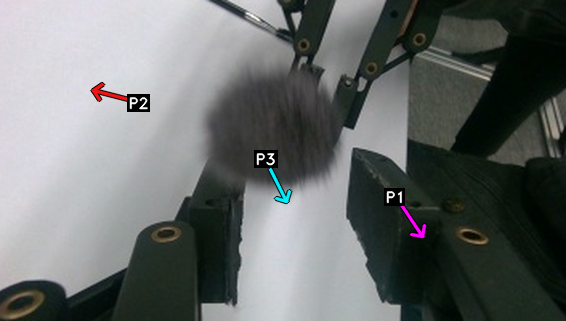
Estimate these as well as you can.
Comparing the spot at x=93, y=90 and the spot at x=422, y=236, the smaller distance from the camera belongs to the spot at x=422, y=236.
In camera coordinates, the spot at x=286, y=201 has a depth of 21.7 cm.
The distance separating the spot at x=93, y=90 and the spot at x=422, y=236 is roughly 22.9 cm.
